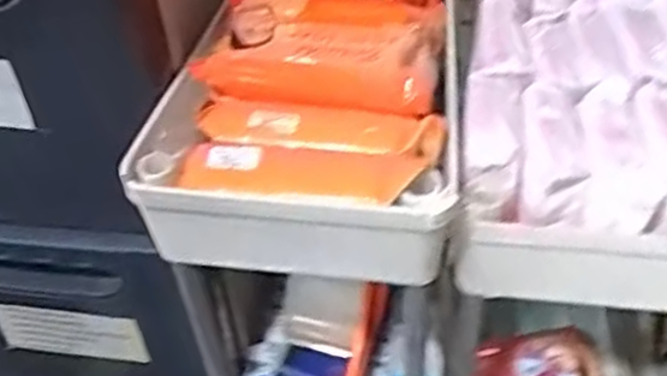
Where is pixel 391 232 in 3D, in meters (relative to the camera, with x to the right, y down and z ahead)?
(0.023, 0.018, 0.313)

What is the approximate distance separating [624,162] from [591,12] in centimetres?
12.8

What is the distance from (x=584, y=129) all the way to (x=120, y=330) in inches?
11.85

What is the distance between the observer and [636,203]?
317 millimetres

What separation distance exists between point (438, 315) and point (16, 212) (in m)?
0.268

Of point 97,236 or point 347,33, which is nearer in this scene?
point 347,33

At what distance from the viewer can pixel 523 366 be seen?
505 mm

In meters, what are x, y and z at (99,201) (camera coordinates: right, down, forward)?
(-0.121, 0.007, 0.411)

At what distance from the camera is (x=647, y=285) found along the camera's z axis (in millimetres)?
340

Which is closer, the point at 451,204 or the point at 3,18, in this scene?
the point at 451,204

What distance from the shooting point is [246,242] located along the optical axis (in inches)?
13.20

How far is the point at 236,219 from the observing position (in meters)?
0.321

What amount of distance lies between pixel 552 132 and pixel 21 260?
0.968ft

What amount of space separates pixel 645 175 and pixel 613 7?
0.140 metres

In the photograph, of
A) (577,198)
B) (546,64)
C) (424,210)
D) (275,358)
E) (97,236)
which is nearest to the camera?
(424,210)

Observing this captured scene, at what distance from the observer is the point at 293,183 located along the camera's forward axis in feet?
1.026

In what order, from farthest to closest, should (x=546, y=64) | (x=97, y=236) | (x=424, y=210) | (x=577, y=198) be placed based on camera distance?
(x=97, y=236) > (x=546, y=64) > (x=577, y=198) > (x=424, y=210)

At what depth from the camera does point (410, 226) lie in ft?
0.996

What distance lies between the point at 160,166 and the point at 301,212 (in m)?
0.065

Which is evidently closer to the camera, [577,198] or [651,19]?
[577,198]

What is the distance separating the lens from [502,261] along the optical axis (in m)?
0.341

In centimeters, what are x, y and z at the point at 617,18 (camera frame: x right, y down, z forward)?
(15.7, -9.4, 42.0)

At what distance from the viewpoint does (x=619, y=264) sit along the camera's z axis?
0.334 meters
